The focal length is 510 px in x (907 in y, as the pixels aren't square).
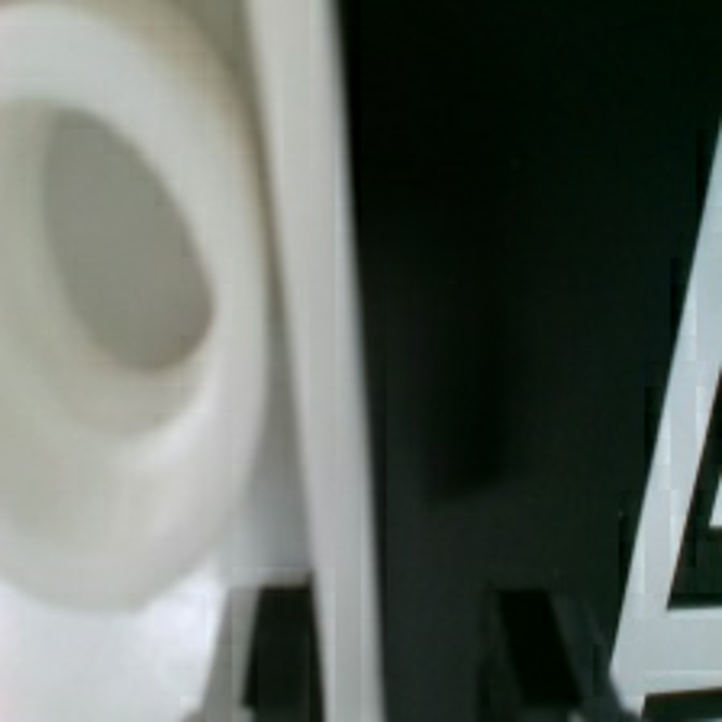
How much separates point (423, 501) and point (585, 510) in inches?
1.35

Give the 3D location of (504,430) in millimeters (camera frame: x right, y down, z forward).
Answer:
(27, 8, 98)

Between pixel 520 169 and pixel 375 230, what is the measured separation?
0.084 ft

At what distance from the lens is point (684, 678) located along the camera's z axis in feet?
0.393

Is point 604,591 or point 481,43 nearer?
point 481,43

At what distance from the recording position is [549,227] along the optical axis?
9.0cm

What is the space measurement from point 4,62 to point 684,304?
11.6 cm

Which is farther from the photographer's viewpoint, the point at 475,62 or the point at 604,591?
the point at 604,591

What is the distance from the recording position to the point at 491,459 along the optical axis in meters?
0.099

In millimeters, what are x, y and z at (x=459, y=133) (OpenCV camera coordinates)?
(15, -21, 84)

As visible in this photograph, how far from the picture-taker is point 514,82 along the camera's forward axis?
8.4 cm

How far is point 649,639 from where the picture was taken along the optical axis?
0.379ft

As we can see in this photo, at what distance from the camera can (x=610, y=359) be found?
0.098 metres

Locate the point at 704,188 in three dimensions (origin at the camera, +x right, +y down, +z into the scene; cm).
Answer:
(6.2, -1.7, 9.3)

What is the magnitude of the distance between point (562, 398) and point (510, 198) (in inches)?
1.02

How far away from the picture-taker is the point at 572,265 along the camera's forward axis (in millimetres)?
93

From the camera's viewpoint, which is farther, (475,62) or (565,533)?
(565,533)

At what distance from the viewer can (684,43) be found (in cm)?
8.6

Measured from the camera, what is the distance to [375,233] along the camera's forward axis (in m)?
0.086

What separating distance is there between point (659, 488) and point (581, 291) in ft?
0.109
